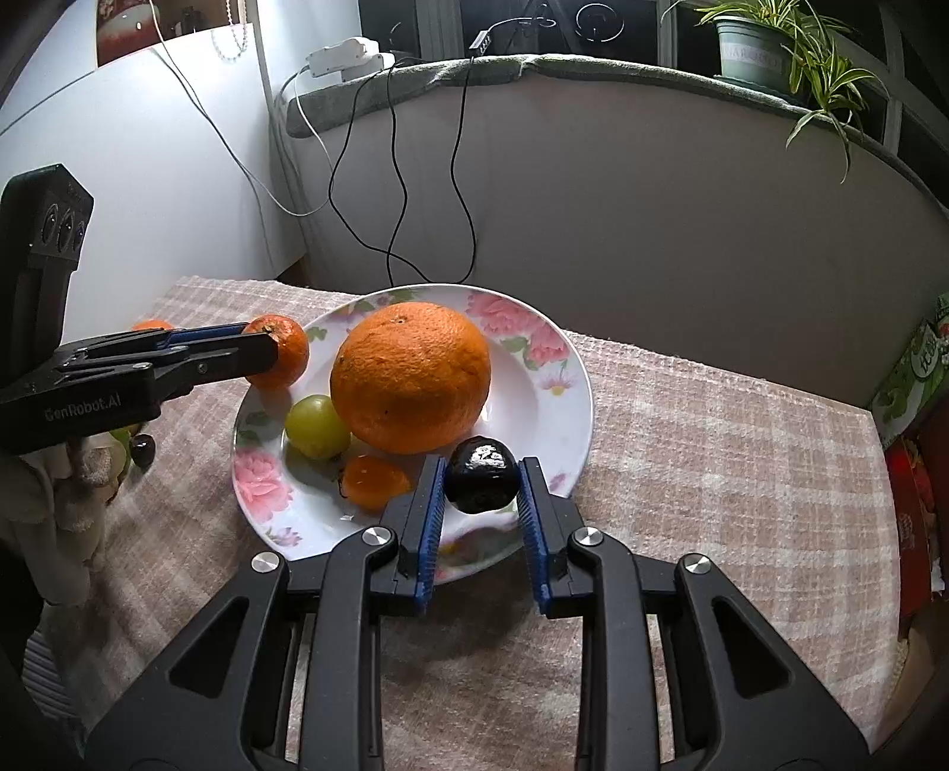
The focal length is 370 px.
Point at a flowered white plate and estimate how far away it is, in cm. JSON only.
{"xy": [570, 380], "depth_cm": 16.6}
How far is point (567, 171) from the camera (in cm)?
40.5
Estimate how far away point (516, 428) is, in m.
0.17
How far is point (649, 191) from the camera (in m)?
0.38
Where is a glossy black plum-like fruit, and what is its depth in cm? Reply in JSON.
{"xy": [481, 473], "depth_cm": 10.9}
